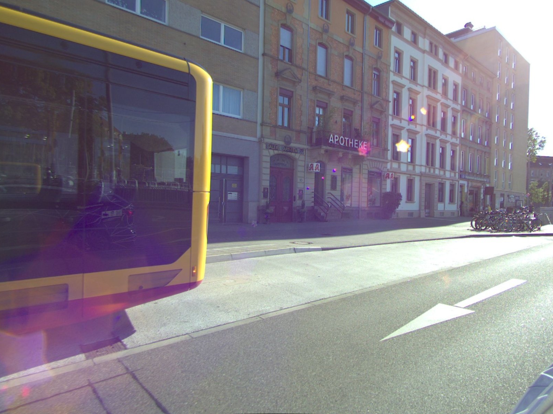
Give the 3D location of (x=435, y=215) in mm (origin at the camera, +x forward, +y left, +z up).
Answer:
(32542, -15075, -724)

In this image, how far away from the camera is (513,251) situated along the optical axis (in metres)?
10.8

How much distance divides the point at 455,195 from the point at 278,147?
25156 mm

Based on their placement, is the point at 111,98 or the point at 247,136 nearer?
the point at 111,98

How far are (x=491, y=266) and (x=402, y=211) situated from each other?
21.6 metres

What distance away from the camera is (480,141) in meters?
39.8

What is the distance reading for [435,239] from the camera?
13.0m

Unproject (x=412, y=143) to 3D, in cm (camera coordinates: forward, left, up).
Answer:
(3049, -1214, 545)

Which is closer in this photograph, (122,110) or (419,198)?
(122,110)

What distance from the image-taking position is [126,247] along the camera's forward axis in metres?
3.79

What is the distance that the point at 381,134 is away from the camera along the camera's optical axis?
26672mm

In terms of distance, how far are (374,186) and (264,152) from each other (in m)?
11.8

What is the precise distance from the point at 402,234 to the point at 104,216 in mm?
12610

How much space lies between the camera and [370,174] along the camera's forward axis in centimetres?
2583

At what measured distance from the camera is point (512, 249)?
11285 millimetres

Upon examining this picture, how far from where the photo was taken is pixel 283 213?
20.7 meters

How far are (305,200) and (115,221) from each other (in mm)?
17898

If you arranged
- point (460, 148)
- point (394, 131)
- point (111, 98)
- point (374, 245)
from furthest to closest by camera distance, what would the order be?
point (460, 148), point (394, 131), point (374, 245), point (111, 98)

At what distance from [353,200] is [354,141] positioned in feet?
14.0

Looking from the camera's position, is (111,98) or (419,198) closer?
(111,98)

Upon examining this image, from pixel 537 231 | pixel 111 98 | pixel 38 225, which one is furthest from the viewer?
pixel 537 231

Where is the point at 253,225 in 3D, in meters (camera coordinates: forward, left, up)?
(17.12, 1.12, -0.88)

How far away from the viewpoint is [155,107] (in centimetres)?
394
